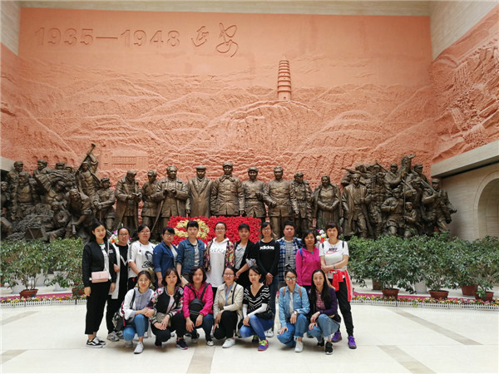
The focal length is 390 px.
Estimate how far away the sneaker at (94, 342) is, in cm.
519.6
